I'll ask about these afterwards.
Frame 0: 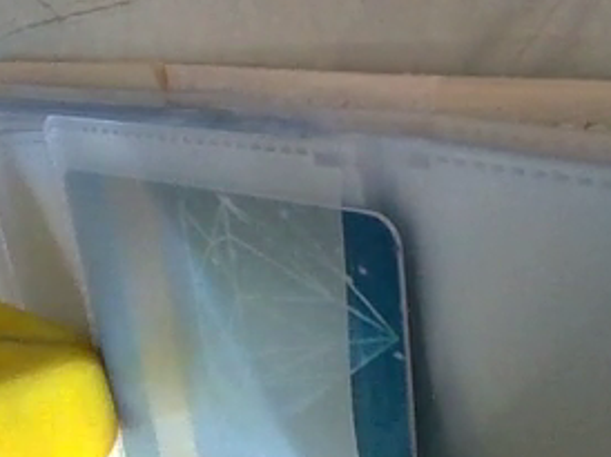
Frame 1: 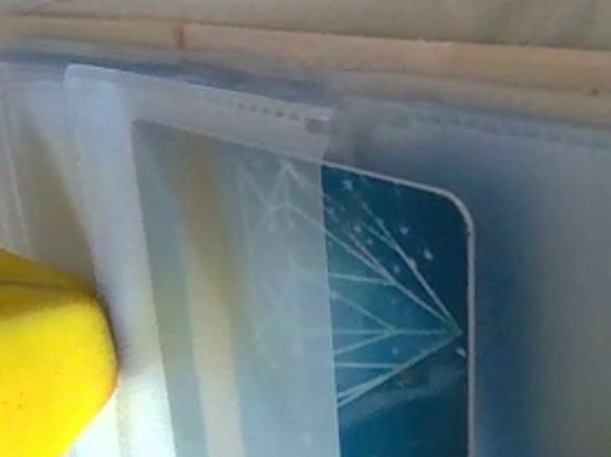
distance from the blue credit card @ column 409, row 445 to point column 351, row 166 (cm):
3.1
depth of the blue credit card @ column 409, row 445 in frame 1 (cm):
9.4
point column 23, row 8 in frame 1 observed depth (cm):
14.3
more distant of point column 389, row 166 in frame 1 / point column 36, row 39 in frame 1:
point column 36, row 39 in frame 1
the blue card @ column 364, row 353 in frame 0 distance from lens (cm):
9.1
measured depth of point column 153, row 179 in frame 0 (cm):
11.2
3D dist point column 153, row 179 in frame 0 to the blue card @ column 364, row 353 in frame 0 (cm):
3.8
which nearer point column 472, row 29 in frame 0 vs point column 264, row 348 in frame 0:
point column 472, row 29 in frame 0
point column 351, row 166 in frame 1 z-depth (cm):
9.2
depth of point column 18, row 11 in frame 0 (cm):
13.4
